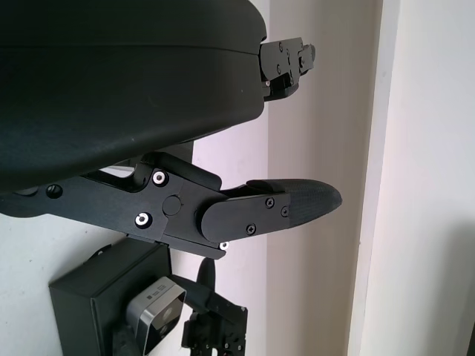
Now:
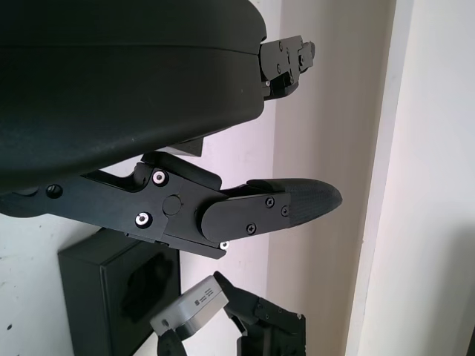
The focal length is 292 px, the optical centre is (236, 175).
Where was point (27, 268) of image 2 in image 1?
[17, 304]
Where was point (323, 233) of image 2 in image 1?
[320, 235]
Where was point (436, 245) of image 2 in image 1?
[432, 243]
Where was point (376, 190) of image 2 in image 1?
[371, 191]
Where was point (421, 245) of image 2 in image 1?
[419, 243]
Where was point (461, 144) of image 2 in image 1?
[453, 143]
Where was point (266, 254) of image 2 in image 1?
[264, 259]
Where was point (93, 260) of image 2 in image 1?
[84, 292]
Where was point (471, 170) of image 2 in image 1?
[465, 168]
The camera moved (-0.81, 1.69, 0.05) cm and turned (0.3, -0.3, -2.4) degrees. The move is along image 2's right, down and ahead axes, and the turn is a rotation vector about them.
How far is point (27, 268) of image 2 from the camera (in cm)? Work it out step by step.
Match in image 1: (17, 304)
Lens distortion: small
Corrected for the turn = (17, 304) rotated by (-0.3, 0.3, 2.4) degrees = (14, 296)
Disparity in y = 296 - 268 = 28 px
Pixels from centre = 296 - 175 = 121 px
Depth = (focal length * move down - pixels from centre * move ahead) / disparity = (292 * 1.69 - 121 * 0.05) / 28 = (493.48 - 6.05) / 28 = 487.43 / 28 = 17.4 cm
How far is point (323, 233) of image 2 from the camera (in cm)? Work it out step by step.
Match in image 1: (320, 235)
Lens distortion: small
Corrected for the turn = (320, 235) rotated by (-0.3, 0.3, 2.4) degrees = (319, 240)
Disparity in y = 240 - 233 = 7 px, too small to triangulate
Estimated depth ≈ 68.1 cm
